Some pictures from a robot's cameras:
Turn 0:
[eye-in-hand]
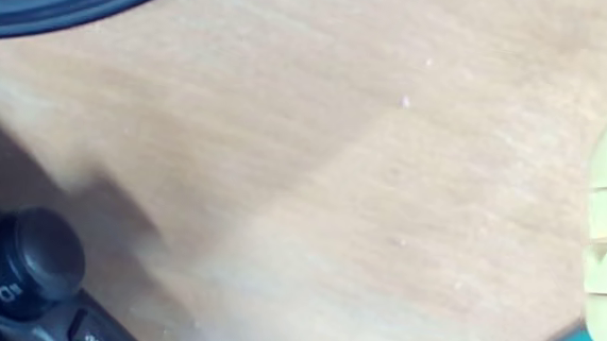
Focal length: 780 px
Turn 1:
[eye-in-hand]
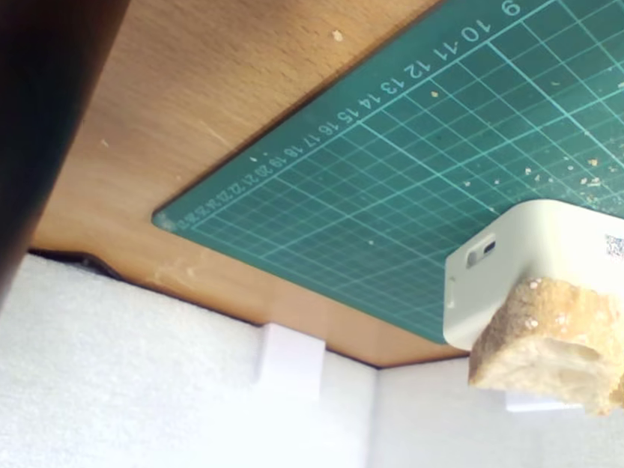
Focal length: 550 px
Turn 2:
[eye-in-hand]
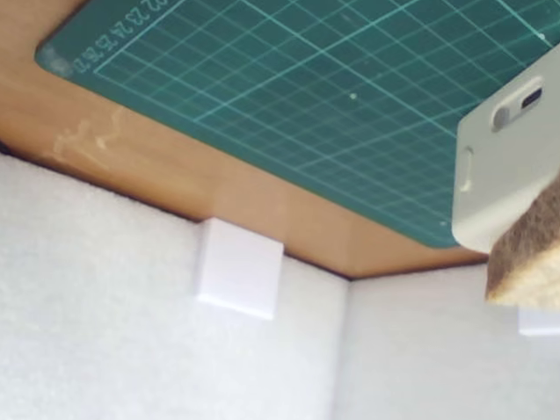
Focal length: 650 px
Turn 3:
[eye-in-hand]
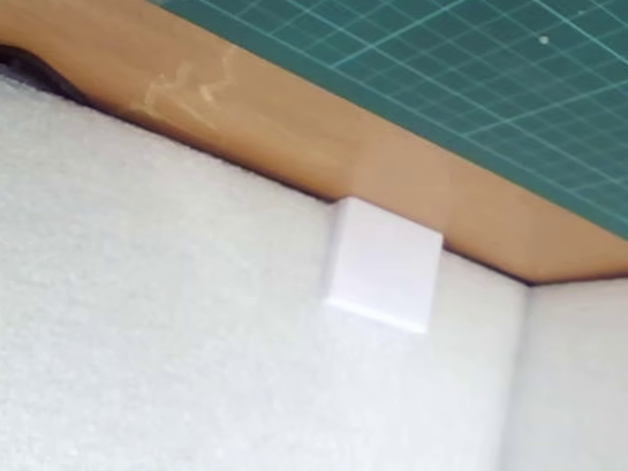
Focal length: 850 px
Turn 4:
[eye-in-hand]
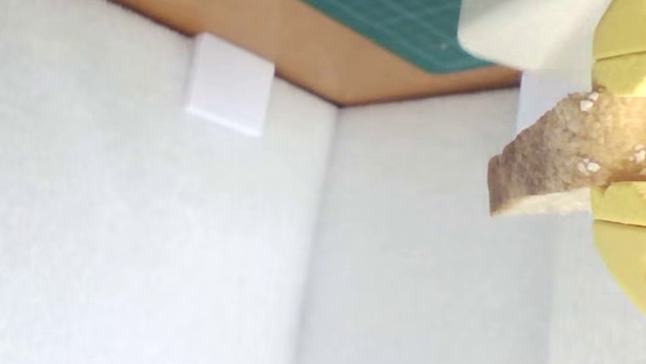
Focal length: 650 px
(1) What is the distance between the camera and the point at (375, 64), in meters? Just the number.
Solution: 0.521
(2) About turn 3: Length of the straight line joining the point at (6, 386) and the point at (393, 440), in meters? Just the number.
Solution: 0.225
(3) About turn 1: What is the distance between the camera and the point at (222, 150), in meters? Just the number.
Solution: 0.323
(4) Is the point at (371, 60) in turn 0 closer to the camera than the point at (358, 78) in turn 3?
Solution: Yes
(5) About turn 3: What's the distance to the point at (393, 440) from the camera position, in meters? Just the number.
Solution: 0.525
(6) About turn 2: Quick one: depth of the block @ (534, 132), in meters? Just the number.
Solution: 0.271
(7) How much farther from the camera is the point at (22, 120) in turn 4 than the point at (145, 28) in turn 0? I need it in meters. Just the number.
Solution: 0.139
